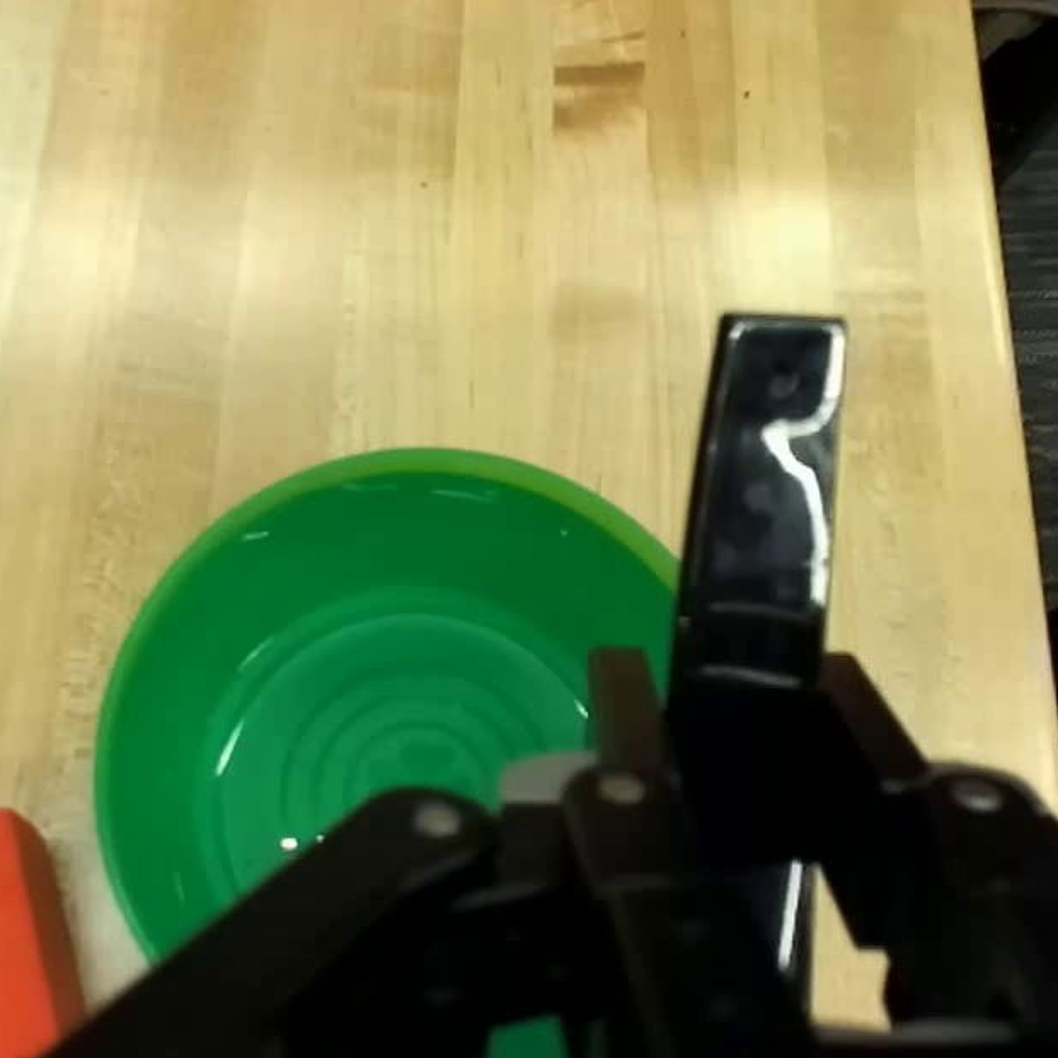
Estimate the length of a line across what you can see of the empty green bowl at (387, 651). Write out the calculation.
Physical size ~ 11.1 cm
Opposite edges: (96, 775), (642, 528)
Size in the image = sqrt((642 - 96)**2 + (775 - 528)**2) = 599 px
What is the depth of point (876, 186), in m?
0.356
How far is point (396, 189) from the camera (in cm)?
33.2
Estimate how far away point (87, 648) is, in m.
0.279
